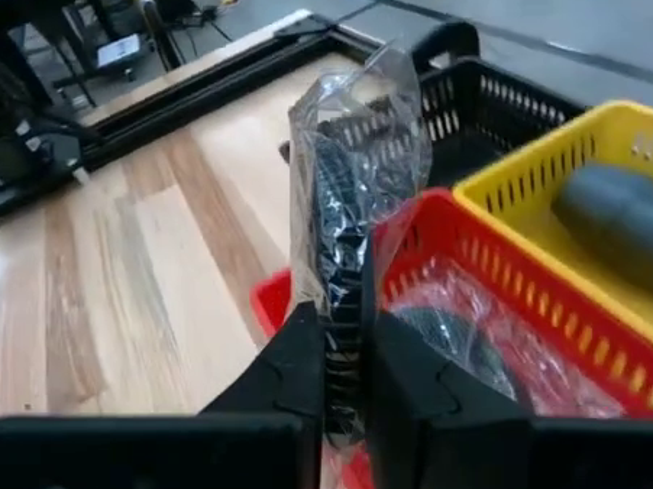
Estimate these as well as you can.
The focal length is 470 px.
farthest of the surface at (411, 307) and the surface at (647, 13) ... surface at (647, 13)
farthest of the surface at (632, 39) and the surface at (445, 298) ... surface at (632, 39)
farthest of the surface at (646, 203) and the surface at (298, 0) ... surface at (298, 0)
the surface at (436, 128) camera distance (cm) ... 35
est. distance the surface at (445, 298) to the surface at (298, 0) (cm) ... 354
point-to-point distance the surface at (411, 307)–the surface at (646, 203) (cm) ... 12
